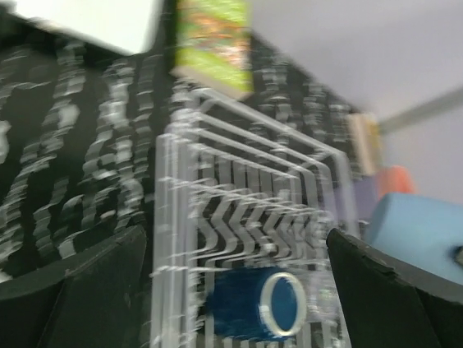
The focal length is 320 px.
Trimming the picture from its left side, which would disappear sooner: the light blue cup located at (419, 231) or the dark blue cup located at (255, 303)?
The dark blue cup.
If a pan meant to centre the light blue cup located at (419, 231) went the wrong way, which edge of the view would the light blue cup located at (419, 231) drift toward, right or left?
Right.
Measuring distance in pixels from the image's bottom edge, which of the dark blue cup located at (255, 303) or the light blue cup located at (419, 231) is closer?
The dark blue cup.
